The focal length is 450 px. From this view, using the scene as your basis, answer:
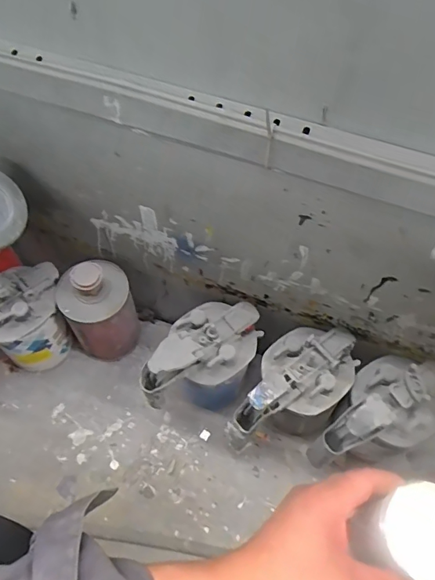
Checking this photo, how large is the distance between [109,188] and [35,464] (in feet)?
1.382

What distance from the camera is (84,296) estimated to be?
61.9 centimetres

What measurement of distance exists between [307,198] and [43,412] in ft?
1.660

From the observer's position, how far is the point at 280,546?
0.971 ft

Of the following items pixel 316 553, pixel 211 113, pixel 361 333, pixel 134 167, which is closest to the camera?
pixel 316 553

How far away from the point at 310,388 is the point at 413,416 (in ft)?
0.411

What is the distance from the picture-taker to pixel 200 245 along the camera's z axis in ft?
1.879

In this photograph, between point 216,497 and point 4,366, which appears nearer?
point 216,497

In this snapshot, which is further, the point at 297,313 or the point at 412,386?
the point at 297,313

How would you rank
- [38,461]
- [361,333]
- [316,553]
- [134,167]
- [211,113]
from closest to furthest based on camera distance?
[316,553], [211,113], [134,167], [361,333], [38,461]

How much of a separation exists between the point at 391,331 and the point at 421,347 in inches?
1.76

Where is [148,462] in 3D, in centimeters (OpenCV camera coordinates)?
(-10.1, 25.2, 66.3)

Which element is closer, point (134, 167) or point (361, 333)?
point (134, 167)

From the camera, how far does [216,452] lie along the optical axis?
26.66 inches

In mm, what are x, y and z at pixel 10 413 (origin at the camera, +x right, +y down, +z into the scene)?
(-319, 190, 701)

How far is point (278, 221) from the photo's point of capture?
48.6 centimetres

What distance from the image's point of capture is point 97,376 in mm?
724

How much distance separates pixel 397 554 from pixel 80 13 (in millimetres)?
466

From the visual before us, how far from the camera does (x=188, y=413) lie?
27.70 inches

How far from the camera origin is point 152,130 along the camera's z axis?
40.2 cm

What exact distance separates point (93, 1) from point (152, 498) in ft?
1.945

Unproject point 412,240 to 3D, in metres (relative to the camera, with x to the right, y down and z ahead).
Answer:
(0.190, -0.048, 0.441)

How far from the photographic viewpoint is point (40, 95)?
1.356 ft
